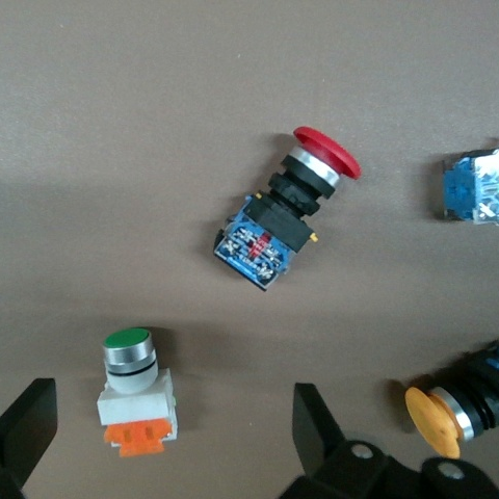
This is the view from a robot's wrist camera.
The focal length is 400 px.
Considering the green cap at column 127, row 338 and the yellow-capped button at column 478, row 400, which is farther from the gripper's fingertip position?
the yellow-capped button

Need to move the gripper toward the red-capped button at column 286, row 208 — which way sideways should it go?
right

Down or up in the picture: which way must the red-capped button at column 286, row 208 go to end up at the yellow-capped button at column 478, row 400?
down

Does a forward translation of 8 cm carry the gripper's fingertips past the point level with the red-capped button at column 286, row 208? Yes or no?
yes

